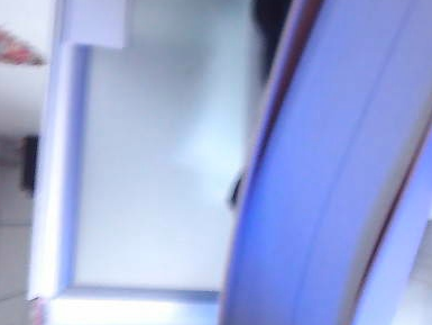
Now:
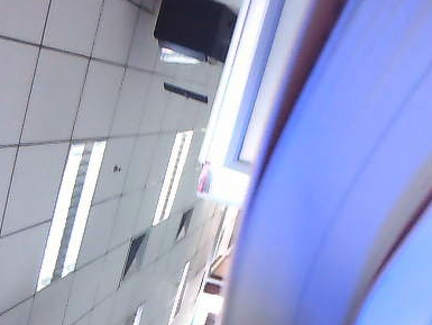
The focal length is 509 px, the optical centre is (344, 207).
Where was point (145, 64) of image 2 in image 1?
[18, 219]
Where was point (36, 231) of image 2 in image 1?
out of view
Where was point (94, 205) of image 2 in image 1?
out of view
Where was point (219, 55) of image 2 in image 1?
hidden
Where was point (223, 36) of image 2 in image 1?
hidden
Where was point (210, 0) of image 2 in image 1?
hidden
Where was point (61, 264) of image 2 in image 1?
out of view
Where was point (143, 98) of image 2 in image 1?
[23, 253]
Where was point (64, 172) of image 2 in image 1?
out of view
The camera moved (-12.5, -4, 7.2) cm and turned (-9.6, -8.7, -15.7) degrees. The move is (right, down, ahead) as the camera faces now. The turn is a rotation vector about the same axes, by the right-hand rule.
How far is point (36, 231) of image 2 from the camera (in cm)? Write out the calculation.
Match in image 1: out of view, so can't triangulate
Depth ≈ 324.5 cm
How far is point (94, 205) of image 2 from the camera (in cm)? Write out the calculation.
Match in image 1: out of view, so can't triangulate
Depth ≈ 386.4 cm
